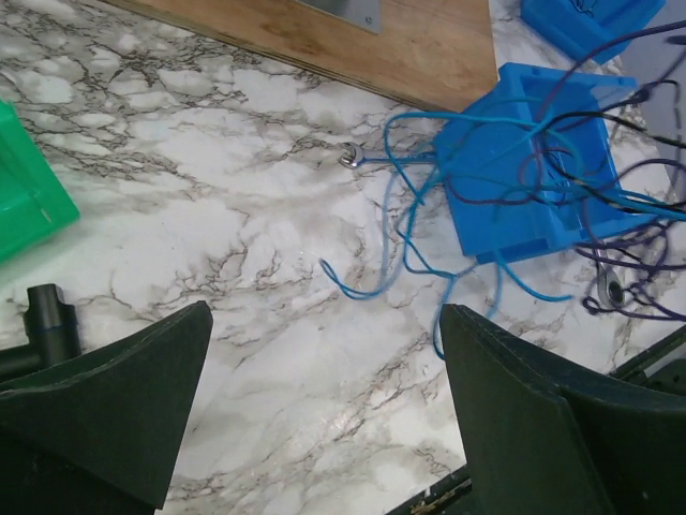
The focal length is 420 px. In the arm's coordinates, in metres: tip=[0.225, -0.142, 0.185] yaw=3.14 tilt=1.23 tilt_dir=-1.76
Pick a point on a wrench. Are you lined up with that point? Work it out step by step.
Wrench: pixel (356, 156)
Going straight down, the gripper lands at: (225, 356)
Offset right in the picture ≈ 0.103 m
Offset up in the picture ≈ 0.184 m
Picture right, in the arm's axes = (cos(yaw), sin(yaw)) = (cos(3.14), sin(3.14)) = (-1.000, 0.002)
Picture up, in the arm's axes = (-sin(yaw), cos(yaw)) = (-0.002, -1.000)
Move = offset right * picture right + offset up * picture up = 0.103 * (-1.000, 0.002) + 0.184 * (-0.002, -1.000) = (-0.103, -0.184) m
Goal = tip + move = (0.225, -0.142) + (-0.103, -0.184) = (0.122, -0.326) m
Distance to move = sqrt((-0.103)^2 + (-0.184)^2) = 0.211 m
Lined up (within 0.02 m)? 0.211 >= 0.02, so no
